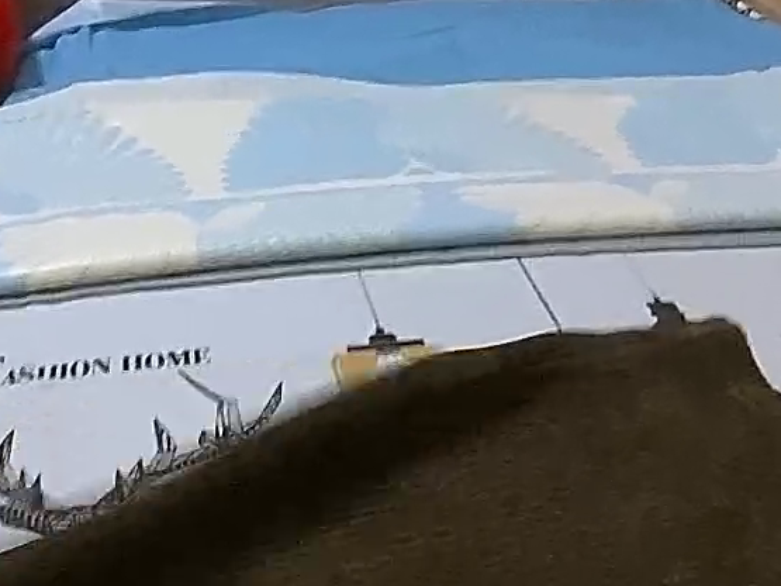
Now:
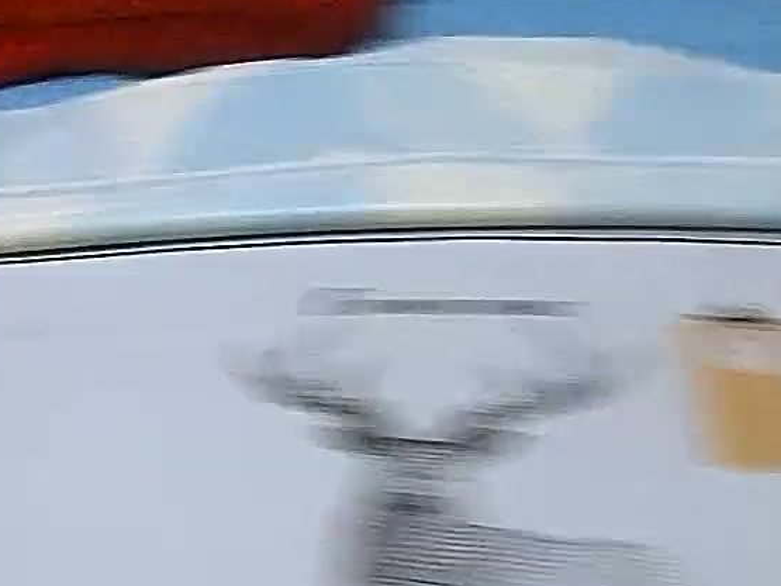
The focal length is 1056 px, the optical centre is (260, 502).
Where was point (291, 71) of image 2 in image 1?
out of view
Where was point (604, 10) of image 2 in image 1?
[240, 39]
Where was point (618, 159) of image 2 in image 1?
[257, 192]
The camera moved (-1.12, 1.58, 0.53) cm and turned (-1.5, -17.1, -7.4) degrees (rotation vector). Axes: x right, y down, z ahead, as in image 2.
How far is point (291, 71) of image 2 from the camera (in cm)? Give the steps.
Match in image 1: out of view, so can't triangulate
Depth by eye ~ 81.4 cm
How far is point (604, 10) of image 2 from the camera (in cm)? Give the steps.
Match in image 1: (240, 39)
Lens distortion: too large to triangulate
Depth by eye ~ 87.4 cm
